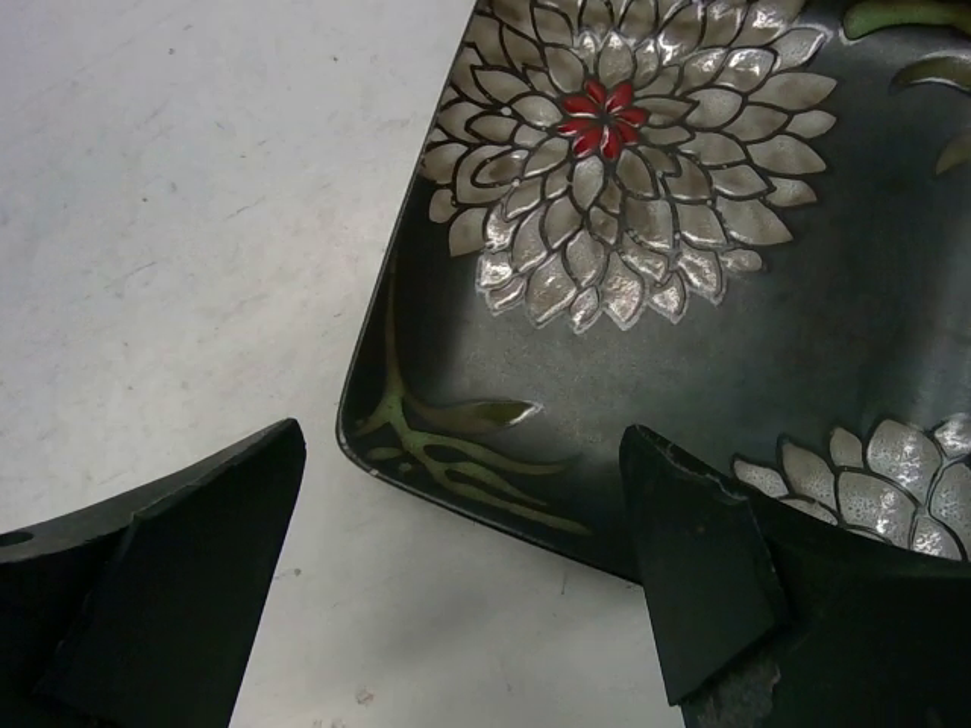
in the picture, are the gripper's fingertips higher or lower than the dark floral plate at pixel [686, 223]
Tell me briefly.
In the picture, the gripper's fingertips appear lower than the dark floral plate at pixel [686, 223].
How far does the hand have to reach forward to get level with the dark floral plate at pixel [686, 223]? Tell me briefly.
0.077m from the fingertips.
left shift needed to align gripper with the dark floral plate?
No.
